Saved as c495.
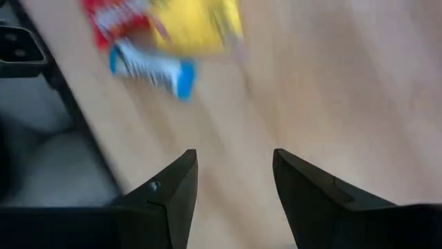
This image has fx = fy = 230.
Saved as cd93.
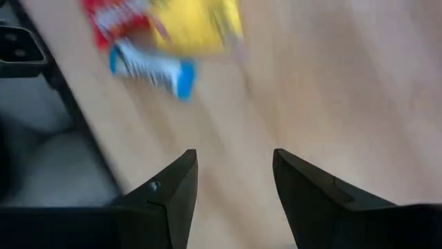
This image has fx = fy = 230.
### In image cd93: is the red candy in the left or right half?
Left.

